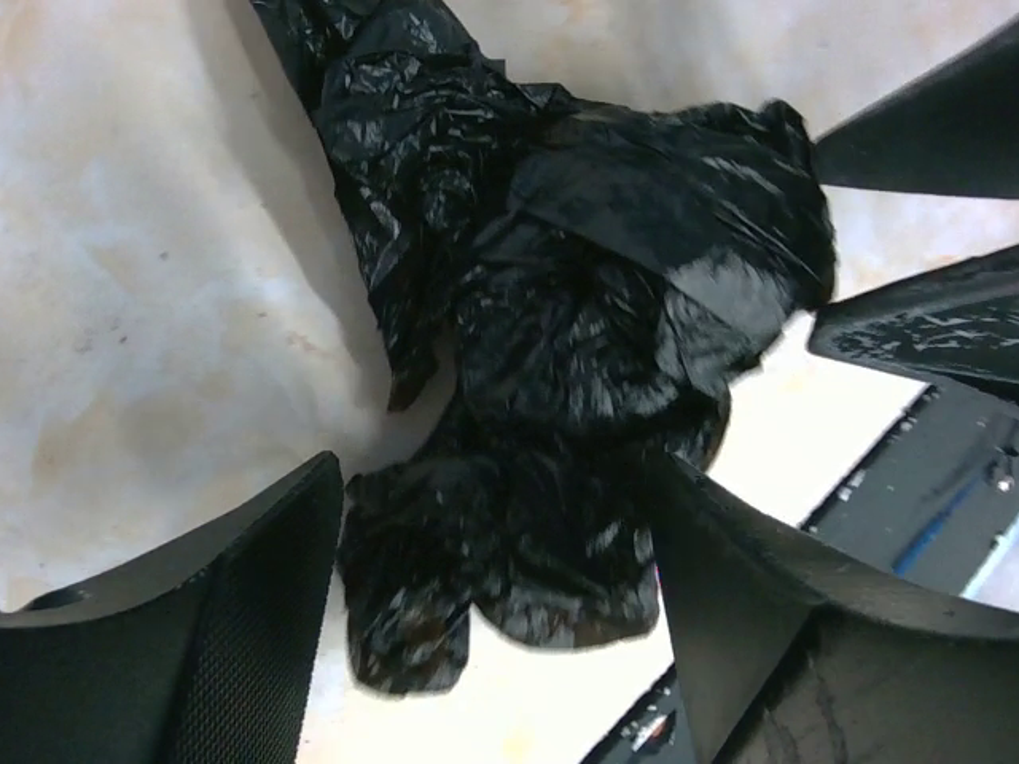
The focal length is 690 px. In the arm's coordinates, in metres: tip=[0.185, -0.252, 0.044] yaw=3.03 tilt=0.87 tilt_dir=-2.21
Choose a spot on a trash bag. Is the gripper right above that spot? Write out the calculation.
Trash bag: pixel (589, 234)
Where the gripper would land: (495, 471)
Offset right in the image: about 0.011 m
Offset up in the image: about 0.049 m
Image right, in the arm's axes = (cos(yaw), sin(yaw)) = (cos(3.03), sin(3.03)) = (-0.994, 0.111)
Image up, in the arm's axes = (-sin(yaw), cos(yaw)) = (-0.111, -0.994)
Move = offset right * image right + offset up * image up = 0.011 * (-0.994, 0.111) + 0.049 * (-0.111, -0.994) = (-0.016, -0.047) m
Goal = tip + move = (0.185, -0.252) + (-0.016, -0.047) = (0.169, -0.299) m
Length of the move = sqrt((-0.016)^2 + (-0.047)^2) = 0.050 m
Lined up (within 0.02 m)? 0.050 >= 0.02, so no
